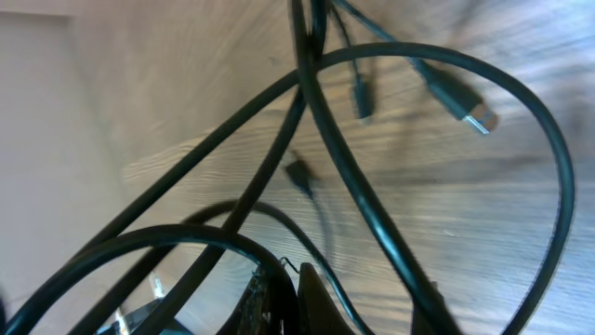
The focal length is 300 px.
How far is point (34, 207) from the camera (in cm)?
68.7
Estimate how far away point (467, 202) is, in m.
0.174
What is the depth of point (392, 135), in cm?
19.6
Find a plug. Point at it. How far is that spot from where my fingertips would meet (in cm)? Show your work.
Where the fingertips would meet: at (294, 276), depth ≈ 9.5 cm
Plug: at (457, 97), depth ≈ 15.9 cm
Forward = object depth - fingertip depth = 15.9 - 9.5 = 6.4 cm
Right of the fingertips ≈ 8.7 cm
Down from the fingertips ≈ -7.1 cm
Total distance = sqrt(forward^2 + right^2 + down^2) = sqrt(6.4^2 + 8.7^2 + (-7.1)^2) = 12.9 cm
